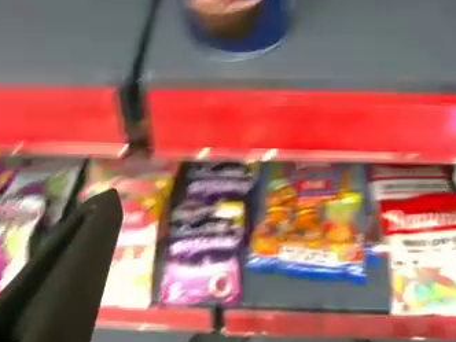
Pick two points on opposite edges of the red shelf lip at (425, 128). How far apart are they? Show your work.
Actual span ≈ 3.7 cm
Edges: (425, 162), (426, 96)
Span in the image = sqrt((426 - 425)^2 + (162 - 96)^2) = 66 px
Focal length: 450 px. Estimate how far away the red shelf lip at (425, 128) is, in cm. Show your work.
Distance = focal length * actual span / span in the image = 450 * 3.7 / 66 = 25.2 cm
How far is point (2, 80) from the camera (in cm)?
25.7
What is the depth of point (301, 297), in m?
0.608
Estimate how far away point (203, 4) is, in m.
0.231
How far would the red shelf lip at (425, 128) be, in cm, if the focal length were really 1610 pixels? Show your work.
Distance = focal length * actual span / span in the image = 1610 * 3.7 / 66 = 90.3 cm
